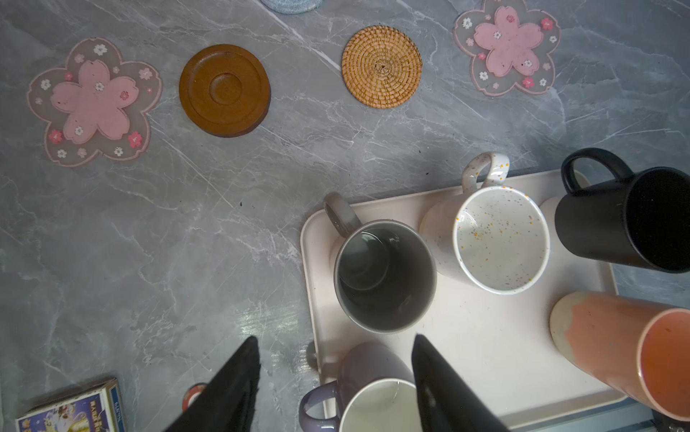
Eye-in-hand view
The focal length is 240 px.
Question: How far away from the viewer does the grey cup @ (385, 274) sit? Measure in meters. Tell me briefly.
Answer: Along the camera's viewing axis, the grey cup @ (385, 274) is 0.288m out.

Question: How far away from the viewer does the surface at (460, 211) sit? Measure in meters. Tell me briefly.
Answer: Along the camera's viewing axis, the surface at (460, 211) is 0.210m out.

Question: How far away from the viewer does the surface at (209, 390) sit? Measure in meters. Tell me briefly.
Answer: Along the camera's viewing axis, the surface at (209, 390) is 0.068m out.

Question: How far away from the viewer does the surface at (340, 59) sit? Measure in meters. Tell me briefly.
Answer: Along the camera's viewing axis, the surface at (340, 59) is 0.324m out.

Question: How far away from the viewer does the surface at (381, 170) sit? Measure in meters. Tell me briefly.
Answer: Along the camera's viewing axis, the surface at (381, 170) is 0.312m out.

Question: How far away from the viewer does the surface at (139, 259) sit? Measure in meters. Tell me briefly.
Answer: Along the camera's viewing axis, the surface at (139, 259) is 0.286m out.

